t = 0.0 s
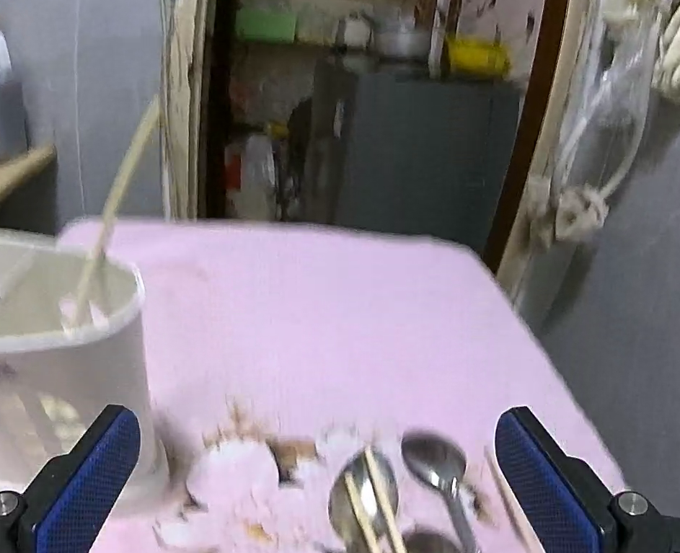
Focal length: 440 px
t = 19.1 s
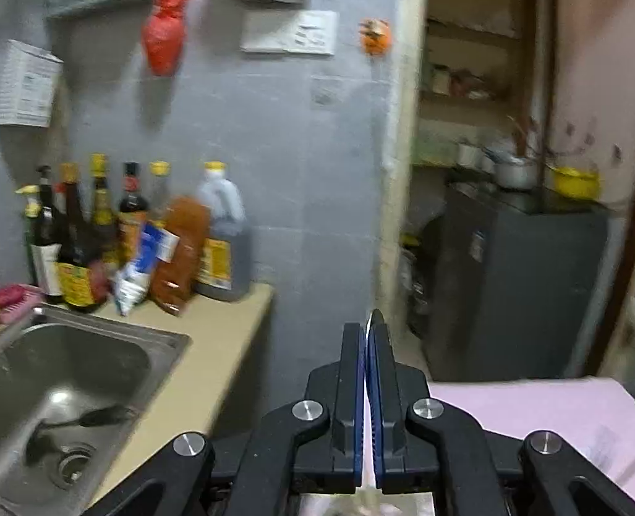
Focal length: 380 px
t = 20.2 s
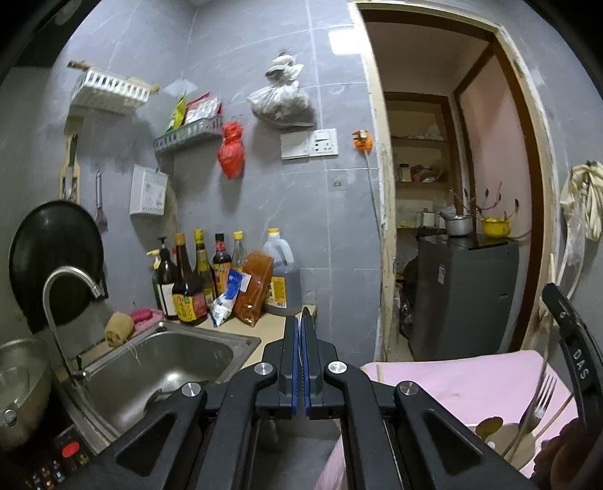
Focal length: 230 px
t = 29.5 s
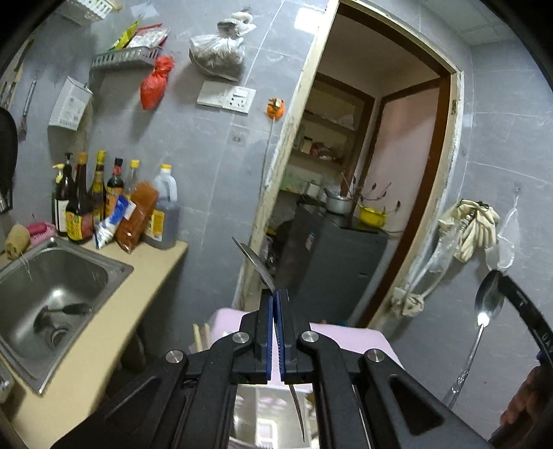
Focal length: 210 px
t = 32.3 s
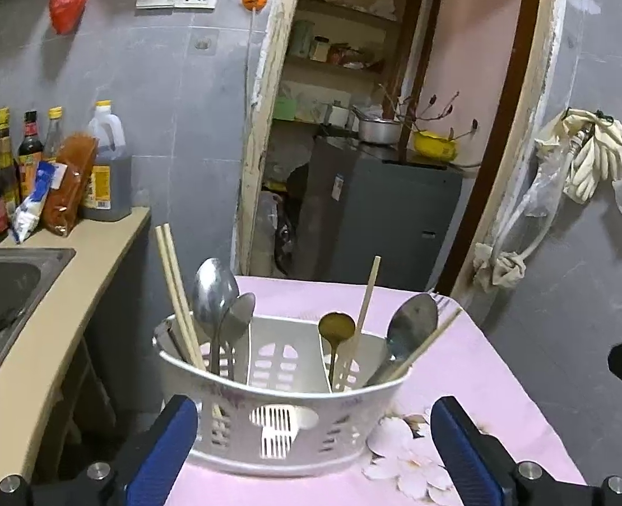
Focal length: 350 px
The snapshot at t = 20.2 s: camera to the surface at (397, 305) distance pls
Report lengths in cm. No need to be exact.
156

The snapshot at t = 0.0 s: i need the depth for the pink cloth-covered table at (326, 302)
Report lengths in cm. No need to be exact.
38

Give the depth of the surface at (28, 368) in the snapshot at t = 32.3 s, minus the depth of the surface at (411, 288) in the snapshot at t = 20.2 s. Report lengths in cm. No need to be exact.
-127

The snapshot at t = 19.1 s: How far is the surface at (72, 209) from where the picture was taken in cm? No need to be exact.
57

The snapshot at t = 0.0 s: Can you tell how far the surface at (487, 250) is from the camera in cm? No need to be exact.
106

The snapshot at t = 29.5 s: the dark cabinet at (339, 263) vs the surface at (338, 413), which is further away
dark cabinet at (339, 263)

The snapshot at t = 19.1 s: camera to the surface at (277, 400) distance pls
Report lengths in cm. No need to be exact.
91

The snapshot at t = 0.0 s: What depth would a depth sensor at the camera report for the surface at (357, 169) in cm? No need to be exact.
113

